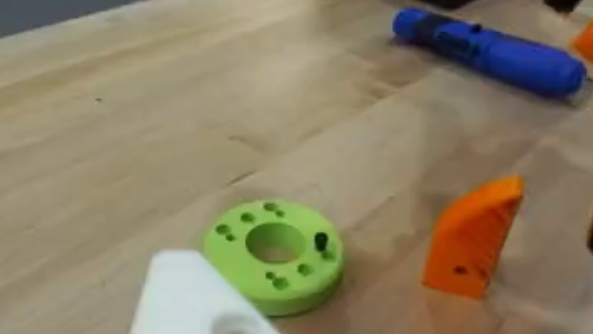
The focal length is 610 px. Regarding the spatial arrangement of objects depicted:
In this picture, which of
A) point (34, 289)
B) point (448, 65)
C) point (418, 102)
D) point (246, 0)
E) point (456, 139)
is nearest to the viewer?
point (34, 289)

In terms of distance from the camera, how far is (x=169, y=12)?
697 millimetres

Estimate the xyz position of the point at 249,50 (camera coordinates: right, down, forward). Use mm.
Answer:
(-48, -120, 638)

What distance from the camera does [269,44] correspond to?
0.656 m

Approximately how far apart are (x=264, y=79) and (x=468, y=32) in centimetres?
22.1

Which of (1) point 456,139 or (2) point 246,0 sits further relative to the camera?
(2) point 246,0

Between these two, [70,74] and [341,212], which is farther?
[70,74]

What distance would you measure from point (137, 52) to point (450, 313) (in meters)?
0.404

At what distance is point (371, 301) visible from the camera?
0.376 meters

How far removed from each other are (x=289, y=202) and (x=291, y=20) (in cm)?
35.3

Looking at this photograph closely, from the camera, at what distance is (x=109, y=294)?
0.363m

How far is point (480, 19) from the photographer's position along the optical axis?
762 millimetres

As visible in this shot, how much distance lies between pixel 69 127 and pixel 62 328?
205 millimetres

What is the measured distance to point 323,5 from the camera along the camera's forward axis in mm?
751

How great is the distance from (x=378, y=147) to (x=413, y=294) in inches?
6.46

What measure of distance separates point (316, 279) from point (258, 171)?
138 millimetres

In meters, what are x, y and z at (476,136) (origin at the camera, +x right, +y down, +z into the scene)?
(0.162, -0.028, 0.542)

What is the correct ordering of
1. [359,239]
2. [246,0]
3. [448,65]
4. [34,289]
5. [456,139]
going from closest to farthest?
[34,289] → [359,239] → [456,139] → [448,65] → [246,0]

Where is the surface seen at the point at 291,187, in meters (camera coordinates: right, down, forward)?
(-0.003, 0.016, 0.460)

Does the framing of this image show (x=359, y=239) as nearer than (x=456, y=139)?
Yes

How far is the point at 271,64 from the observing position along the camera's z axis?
2.026 ft

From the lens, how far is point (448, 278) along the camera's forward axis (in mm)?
379

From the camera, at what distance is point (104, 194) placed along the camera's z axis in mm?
436
